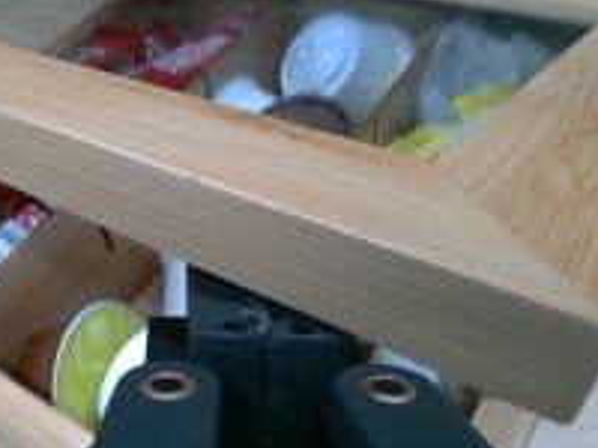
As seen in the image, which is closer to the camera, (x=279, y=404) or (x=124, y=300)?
(x=279, y=404)

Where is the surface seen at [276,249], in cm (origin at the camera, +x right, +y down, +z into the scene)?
(-0.3, 0.3, 8.0)

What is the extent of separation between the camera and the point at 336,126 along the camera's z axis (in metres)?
0.245

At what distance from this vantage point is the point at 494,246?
0.077 m

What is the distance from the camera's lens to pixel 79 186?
9.2 cm

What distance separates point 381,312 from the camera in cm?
7.7

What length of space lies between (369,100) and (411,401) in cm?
19.5

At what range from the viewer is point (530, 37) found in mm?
257

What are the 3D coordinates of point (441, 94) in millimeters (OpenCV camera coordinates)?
(51, -48, 257)

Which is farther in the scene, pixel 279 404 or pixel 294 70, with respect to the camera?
pixel 294 70

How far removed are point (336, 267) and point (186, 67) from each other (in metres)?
0.198

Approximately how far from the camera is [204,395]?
69mm

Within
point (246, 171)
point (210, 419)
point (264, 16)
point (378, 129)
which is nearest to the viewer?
point (210, 419)

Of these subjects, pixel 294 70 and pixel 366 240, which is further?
pixel 294 70

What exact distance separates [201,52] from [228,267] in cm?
20.1

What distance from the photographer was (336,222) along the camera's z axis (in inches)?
3.02

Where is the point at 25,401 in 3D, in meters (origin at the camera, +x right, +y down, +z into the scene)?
(-0.069, 0.045, 0.155)

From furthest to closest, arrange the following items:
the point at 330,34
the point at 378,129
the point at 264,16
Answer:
the point at 264,16 > the point at 330,34 > the point at 378,129

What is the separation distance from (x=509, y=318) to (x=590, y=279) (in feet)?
0.033

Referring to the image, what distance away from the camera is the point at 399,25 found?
0.884 ft

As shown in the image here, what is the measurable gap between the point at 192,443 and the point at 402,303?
0.093ft

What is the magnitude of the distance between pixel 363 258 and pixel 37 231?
154mm

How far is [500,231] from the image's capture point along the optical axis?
80 mm
